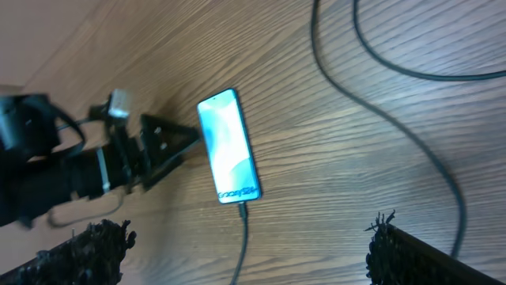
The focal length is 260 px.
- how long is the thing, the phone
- 158 mm
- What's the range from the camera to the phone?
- 375 mm
